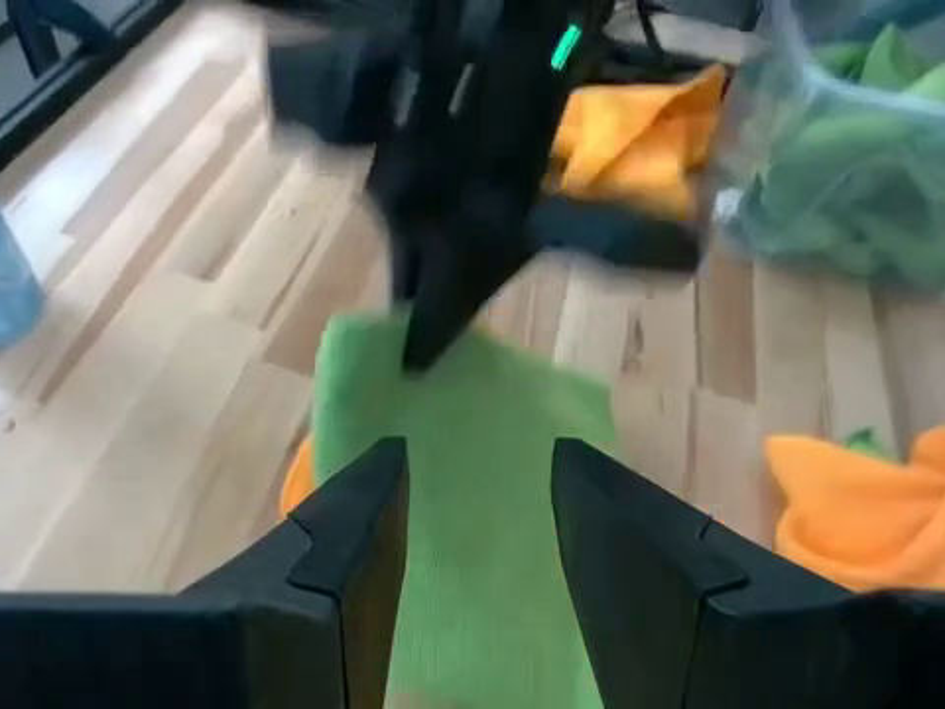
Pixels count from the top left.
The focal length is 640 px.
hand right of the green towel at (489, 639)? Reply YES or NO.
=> NO
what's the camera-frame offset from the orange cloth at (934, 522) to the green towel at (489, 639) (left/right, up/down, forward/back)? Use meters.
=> left: 0.202 meters; down: 0.049 meters; back: 0.006 meters
